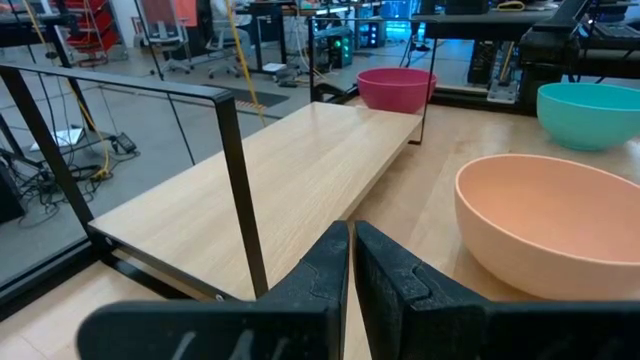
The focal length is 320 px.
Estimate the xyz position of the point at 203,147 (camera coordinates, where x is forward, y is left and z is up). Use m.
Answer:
(2.471, 0.911, 0.274)

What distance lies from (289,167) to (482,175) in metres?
0.20

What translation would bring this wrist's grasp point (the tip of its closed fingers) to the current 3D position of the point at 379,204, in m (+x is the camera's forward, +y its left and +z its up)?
(0.267, -0.056, -0.005)

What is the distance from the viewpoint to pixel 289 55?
439.9cm

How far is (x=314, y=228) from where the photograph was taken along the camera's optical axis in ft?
0.89

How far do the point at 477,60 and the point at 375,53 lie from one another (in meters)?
2.06

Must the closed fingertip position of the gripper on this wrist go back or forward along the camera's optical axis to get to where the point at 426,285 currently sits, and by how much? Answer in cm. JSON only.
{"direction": "back", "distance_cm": 4.6}

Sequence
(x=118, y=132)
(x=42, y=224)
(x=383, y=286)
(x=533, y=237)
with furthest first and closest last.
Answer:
(x=118, y=132) > (x=42, y=224) > (x=533, y=237) > (x=383, y=286)

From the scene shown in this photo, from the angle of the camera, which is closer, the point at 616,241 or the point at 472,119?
the point at 616,241

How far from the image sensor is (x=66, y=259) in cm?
28.9

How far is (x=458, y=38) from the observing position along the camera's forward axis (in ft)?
3.21

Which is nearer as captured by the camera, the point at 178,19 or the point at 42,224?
the point at 42,224

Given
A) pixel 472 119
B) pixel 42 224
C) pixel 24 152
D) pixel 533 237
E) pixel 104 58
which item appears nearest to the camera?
pixel 533 237

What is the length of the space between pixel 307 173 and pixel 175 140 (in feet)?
8.48

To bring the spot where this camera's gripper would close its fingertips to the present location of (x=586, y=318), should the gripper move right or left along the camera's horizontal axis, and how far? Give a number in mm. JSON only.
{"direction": "right", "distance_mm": 18}

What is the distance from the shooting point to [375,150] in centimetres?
40.3

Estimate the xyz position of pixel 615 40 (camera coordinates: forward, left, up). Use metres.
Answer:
(0.813, -0.742, 0.362)

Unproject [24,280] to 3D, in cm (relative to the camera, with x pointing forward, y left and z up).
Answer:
(26.7, 24.9, -8.1)

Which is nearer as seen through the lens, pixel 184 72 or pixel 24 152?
pixel 24 152

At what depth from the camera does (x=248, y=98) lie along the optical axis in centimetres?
342.9

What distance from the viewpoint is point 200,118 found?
301.8cm

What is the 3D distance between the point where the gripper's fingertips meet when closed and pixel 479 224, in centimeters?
15.6

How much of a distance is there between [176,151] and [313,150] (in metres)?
2.31

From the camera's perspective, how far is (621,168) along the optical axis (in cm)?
42.8

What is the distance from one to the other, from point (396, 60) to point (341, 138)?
468.2cm

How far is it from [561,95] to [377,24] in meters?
4.85

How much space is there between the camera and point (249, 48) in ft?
13.73
